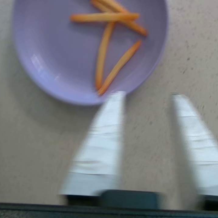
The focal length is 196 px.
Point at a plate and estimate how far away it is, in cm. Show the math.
Pixel: (60, 54)
Opposite edges: (16, 52), (162, 52)
Size in the image = 162 - 16 = 146 px
Physical size: about 18.5 cm
Depth = focal length * physical size / size in the image = 196 * 18.5 / 146 = 24.8 cm
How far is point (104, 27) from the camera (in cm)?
25.6
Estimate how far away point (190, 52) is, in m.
0.257
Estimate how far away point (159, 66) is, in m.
0.262
